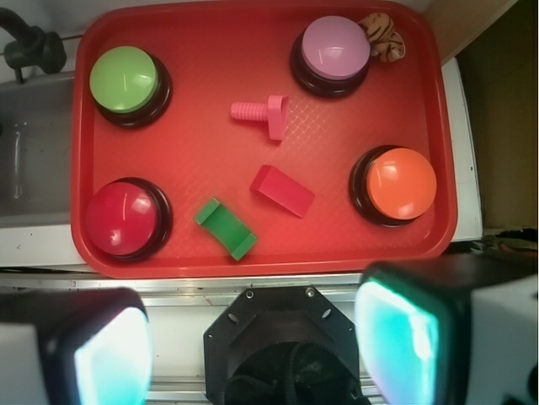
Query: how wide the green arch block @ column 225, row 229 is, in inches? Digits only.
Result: 1.2
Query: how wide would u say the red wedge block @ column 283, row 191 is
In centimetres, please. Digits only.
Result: 3.1
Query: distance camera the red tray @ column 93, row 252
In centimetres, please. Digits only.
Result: 28.6
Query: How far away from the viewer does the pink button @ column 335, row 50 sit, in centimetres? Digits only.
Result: 27.7
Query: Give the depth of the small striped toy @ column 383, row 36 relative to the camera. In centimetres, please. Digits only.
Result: 28.0
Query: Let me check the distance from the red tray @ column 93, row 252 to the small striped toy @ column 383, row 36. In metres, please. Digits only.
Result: 0.382
